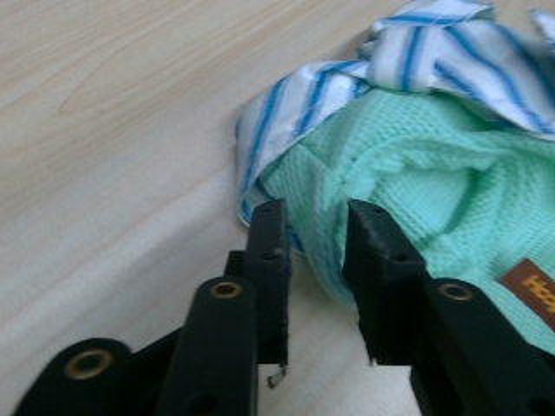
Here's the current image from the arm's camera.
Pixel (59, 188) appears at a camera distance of 128 mm.
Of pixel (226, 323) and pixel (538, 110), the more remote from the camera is pixel (538, 110).
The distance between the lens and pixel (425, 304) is 69 mm.
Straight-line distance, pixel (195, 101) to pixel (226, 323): 106 mm.
